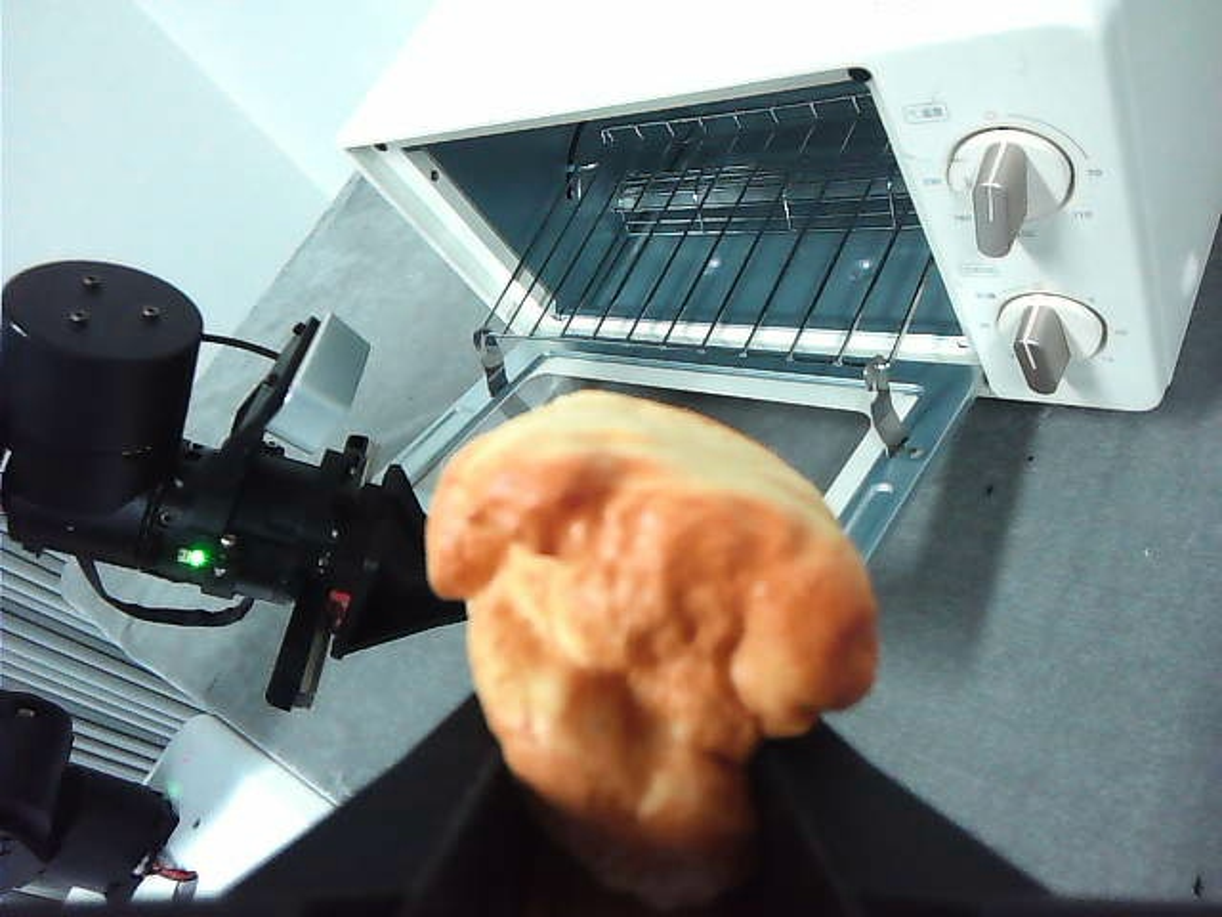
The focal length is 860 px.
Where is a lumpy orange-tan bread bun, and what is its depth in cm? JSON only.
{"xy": [650, 612], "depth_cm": 7.9}
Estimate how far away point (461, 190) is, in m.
0.470
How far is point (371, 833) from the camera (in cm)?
7.3
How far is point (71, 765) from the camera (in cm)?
48.8
